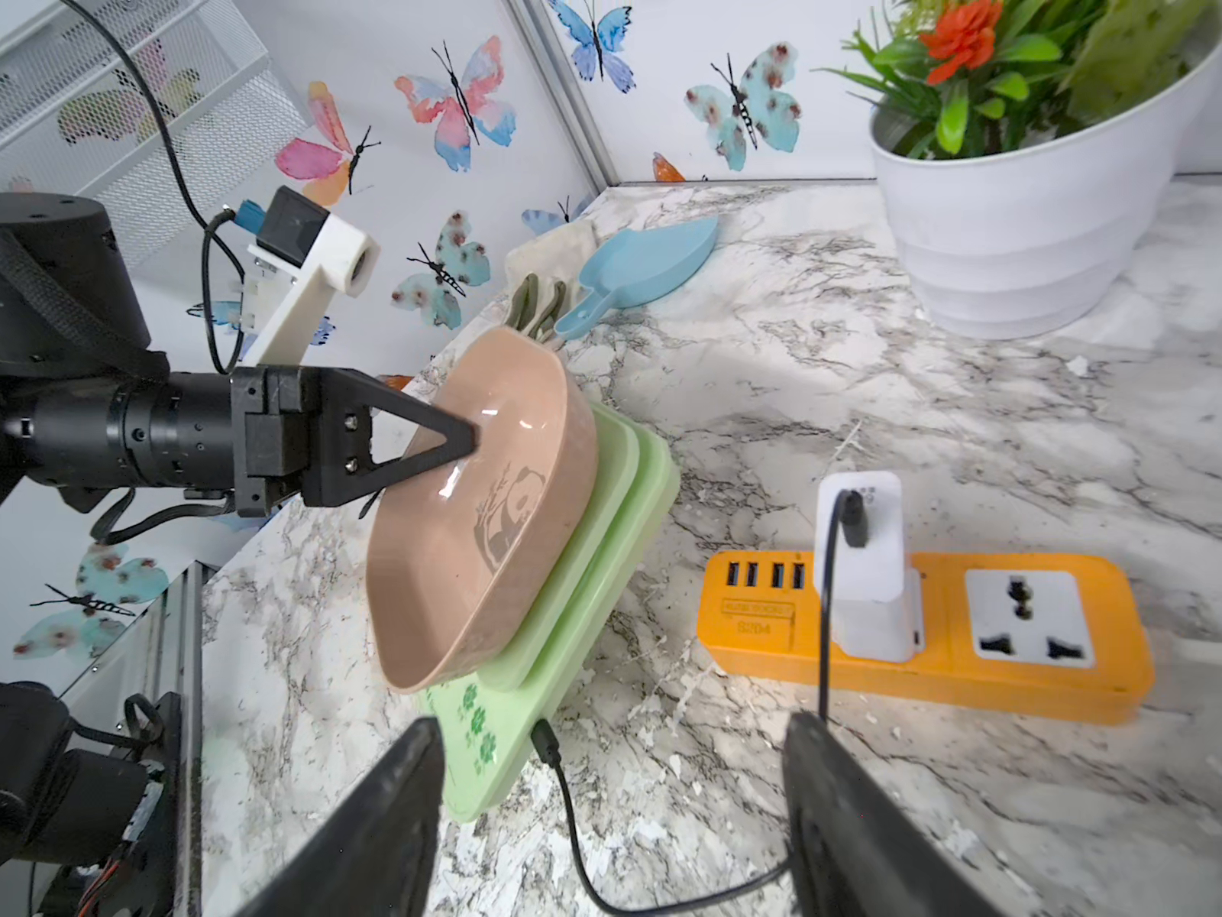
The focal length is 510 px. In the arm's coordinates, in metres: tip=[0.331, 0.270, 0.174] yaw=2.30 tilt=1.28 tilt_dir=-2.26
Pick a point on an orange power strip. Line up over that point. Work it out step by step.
Orange power strip: at (759, 606)
Spot straight below the gripper: (786, 882)
Gap right in the image ~ 0.016 m (measured parallel to the ground, though from here the point appears left of the landing spot)
Gap up in the image ~ 0.092 m
Image right, in the arm's axes = (cos(yaw), sin(yaw)) = (cos(2.30), sin(2.30)) = (-0.666, 0.746)
Image up, in the arm's axes = (-sin(yaw), cos(yaw)) = (-0.746, -0.666)
Move = gap right * image right + gap up * image up = 0.016 * (-0.666, 0.746) + 0.092 * (-0.746, -0.666) = (-0.079, -0.049) m
Target = tip + move = (0.331, 0.270) + (-0.079, -0.049) = (0.252, 0.221) m
Length of the move = sqrt((-0.079)**2 + (-0.049)**2) = 0.093 m
Already lined up (within 0.02 m)? 0.093 >= 0.02, so no
